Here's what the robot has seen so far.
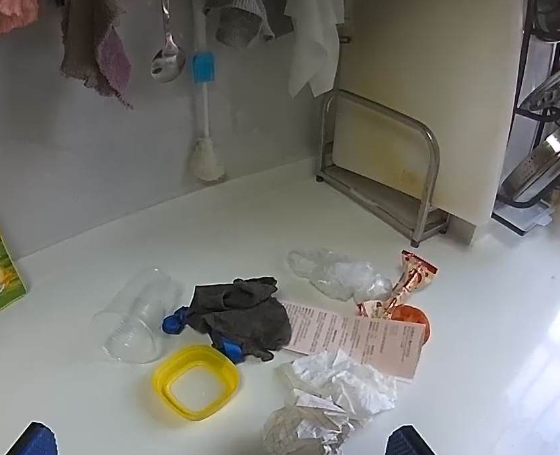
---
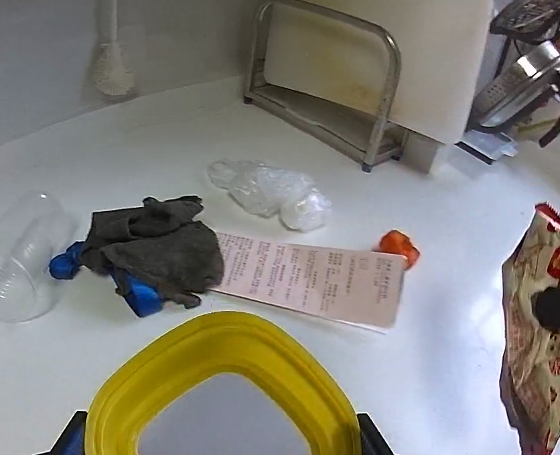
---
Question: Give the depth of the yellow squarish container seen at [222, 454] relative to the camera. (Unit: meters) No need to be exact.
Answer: 0.21

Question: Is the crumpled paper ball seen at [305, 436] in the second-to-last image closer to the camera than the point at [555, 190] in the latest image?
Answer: Yes

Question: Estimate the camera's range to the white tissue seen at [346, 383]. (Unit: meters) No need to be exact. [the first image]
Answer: 0.34

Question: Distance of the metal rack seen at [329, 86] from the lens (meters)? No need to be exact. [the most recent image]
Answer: 0.48

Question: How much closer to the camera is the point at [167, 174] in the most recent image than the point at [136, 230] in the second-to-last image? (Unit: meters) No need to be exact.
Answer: 0.13

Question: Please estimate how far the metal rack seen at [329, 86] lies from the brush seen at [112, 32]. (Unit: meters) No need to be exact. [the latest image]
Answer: 0.25

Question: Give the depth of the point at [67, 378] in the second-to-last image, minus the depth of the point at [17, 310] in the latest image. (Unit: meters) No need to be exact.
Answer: 0.10

